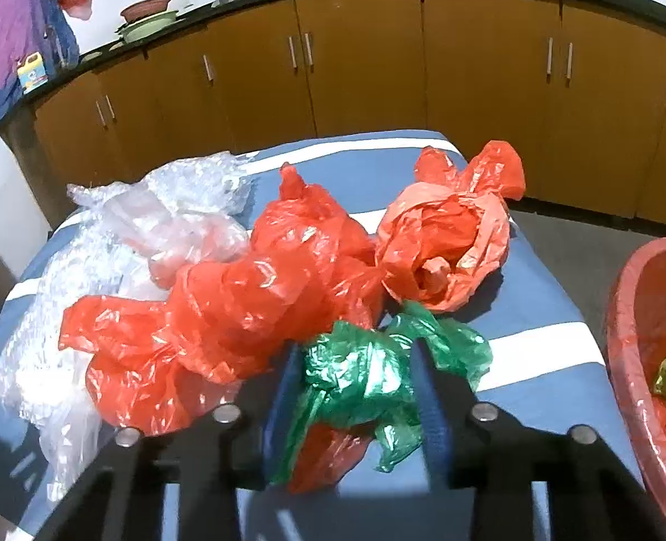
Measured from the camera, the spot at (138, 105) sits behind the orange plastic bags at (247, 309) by 1031 mm.
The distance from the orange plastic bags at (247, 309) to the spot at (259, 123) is 1196 mm.
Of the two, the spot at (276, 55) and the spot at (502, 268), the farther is the spot at (276, 55).
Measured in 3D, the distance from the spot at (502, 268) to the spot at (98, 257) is 311 mm.
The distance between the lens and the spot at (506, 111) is 804 mm.
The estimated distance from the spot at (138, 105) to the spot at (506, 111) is 1388 mm.
